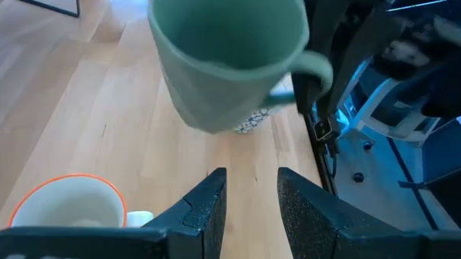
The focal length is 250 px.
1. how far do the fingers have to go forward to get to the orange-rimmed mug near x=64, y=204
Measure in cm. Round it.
11 cm
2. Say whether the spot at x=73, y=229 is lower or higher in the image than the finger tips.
lower
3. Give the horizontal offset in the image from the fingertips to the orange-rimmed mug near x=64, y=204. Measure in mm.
172 mm to the left
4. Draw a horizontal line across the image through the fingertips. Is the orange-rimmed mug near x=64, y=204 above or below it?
below
